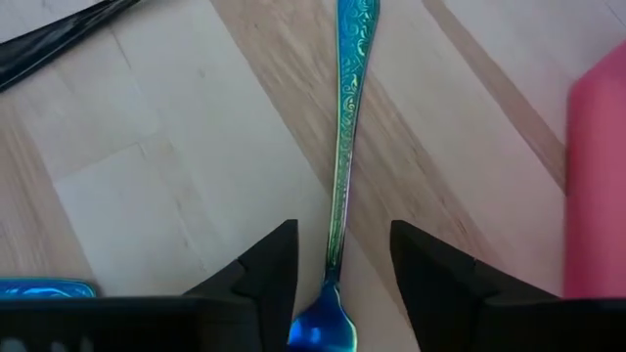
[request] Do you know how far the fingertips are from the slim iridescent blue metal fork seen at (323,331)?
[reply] ~0.035 m
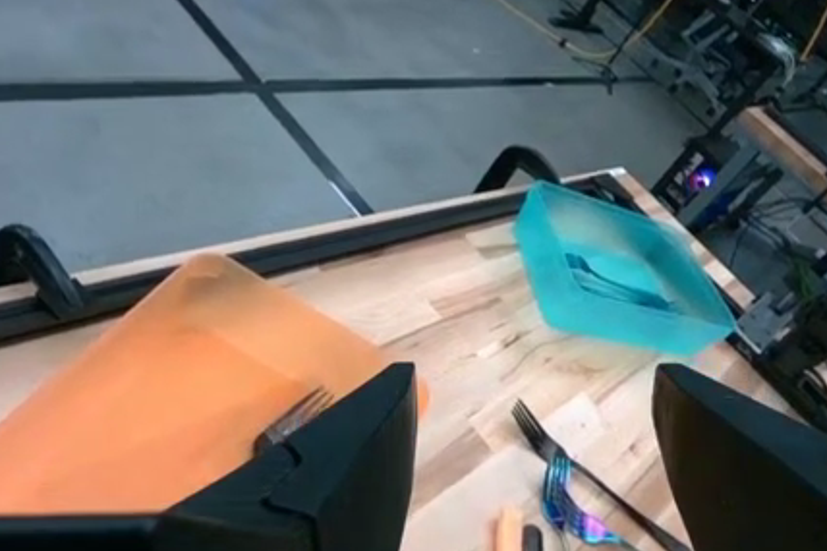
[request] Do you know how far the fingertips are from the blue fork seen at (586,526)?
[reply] ~0.447 m
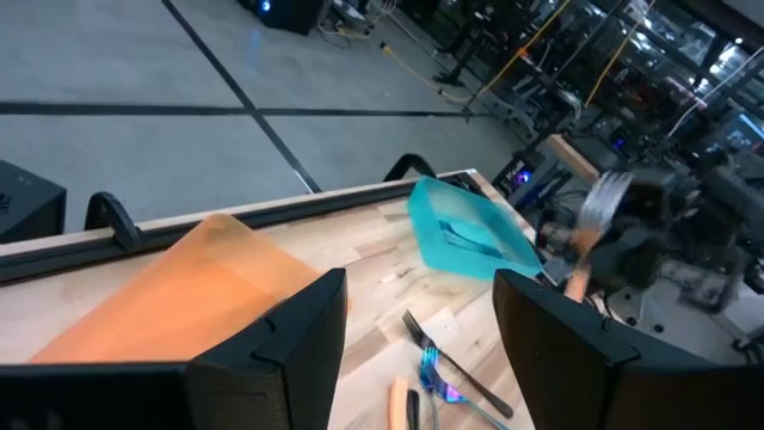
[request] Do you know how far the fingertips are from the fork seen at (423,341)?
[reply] ~0.446 m
